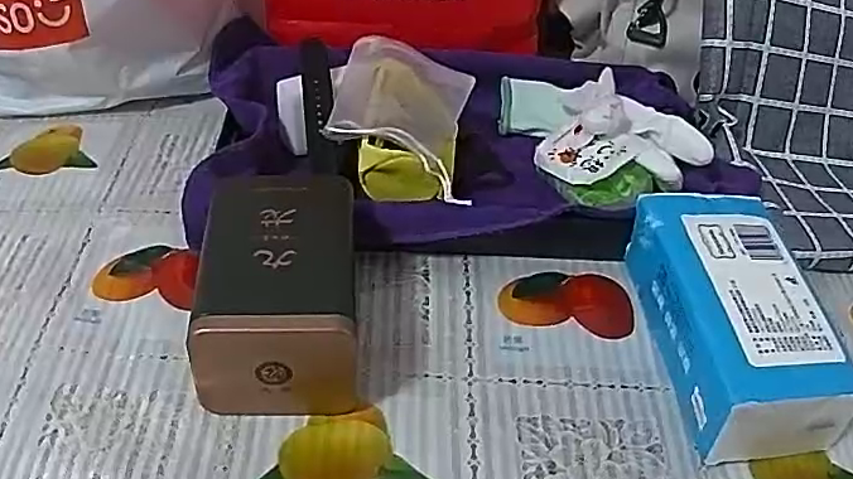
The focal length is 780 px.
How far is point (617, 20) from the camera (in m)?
0.603
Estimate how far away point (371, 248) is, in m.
0.480
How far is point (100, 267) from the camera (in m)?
0.461
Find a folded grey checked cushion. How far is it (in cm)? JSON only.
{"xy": [829, 73], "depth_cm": 55.0}
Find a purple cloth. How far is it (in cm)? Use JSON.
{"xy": [424, 226], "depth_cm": 45.8}
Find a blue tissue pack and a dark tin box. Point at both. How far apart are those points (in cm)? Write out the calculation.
Blue tissue pack: pixel (738, 330), depth ≈ 36.9 cm
Dark tin box: pixel (273, 291), depth ≈ 36.5 cm
Difference across the image ≈ 23.3 cm
Depth difference = 36.9 − 36.5 = 0.4 cm
Total distance = √(difference across the image² + depth difference²) = √(23.3² + 0.4²) = 23.3 cm
